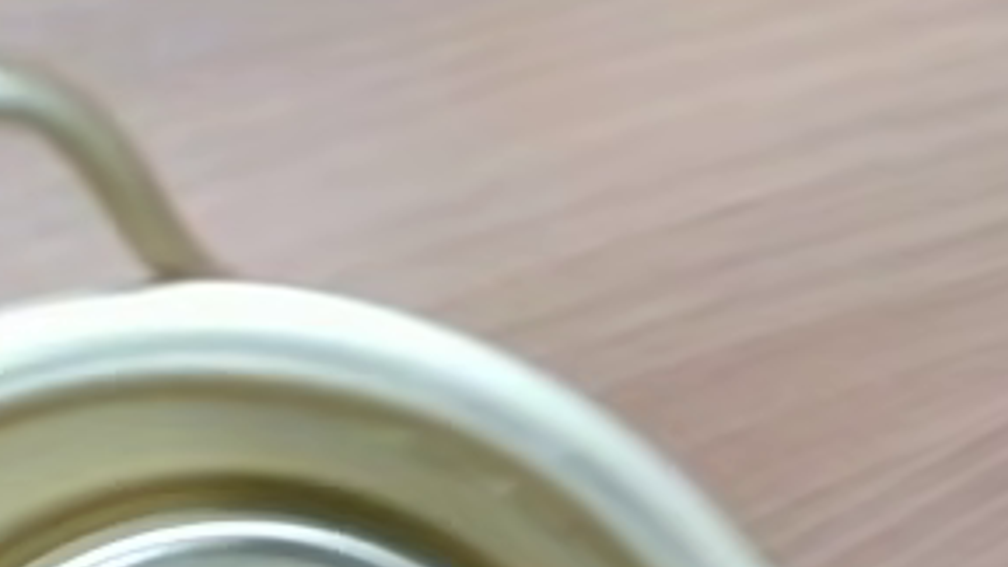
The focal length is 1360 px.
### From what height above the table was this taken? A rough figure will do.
It's 0.23 meters up.

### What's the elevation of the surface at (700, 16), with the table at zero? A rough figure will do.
Its height is 0.00 meters.

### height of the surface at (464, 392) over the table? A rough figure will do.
It's 0.07 meters up.

